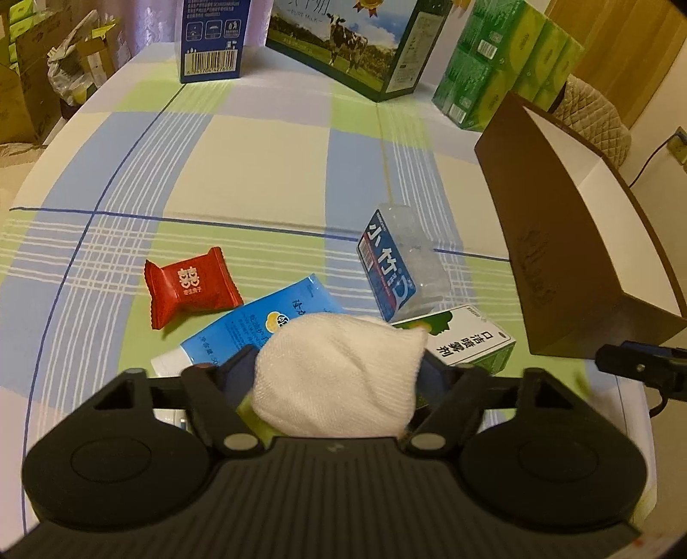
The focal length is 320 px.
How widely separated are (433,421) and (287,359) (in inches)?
3.33

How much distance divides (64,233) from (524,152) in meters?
0.491

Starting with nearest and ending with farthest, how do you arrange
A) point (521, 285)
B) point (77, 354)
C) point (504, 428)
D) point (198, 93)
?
point (504, 428)
point (77, 354)
point (521, 285)
point (198, 93)

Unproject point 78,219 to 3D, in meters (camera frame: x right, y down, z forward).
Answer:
(-0.232, -0.048, 0.218)

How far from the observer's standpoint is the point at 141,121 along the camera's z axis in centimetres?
30.3

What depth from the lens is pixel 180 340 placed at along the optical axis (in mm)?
195

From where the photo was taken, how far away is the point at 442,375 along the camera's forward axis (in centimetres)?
10.7

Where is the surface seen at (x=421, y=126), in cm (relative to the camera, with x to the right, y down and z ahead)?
(13.2, -22.1, 44.0)

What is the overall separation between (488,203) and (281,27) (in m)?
0.466

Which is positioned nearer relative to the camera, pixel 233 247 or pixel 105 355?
pixel 105 355

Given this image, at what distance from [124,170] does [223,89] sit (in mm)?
198

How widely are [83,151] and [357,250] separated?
0.327 meters

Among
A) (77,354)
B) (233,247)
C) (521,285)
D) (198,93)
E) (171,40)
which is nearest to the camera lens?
(77,354)

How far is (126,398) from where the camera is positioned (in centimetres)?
7.7

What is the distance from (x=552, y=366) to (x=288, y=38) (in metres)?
0.627

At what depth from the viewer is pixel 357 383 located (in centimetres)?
13.1

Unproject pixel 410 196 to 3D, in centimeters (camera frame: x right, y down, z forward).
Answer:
(8.2, -8.3, 33.6)

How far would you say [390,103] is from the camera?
1.505 ft

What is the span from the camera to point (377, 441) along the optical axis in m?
0.061

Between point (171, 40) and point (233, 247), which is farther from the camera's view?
point (171, 40)

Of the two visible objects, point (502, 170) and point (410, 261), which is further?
point (502, 170)

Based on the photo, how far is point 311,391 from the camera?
0.436 ft

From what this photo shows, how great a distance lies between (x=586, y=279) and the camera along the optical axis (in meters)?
0.206
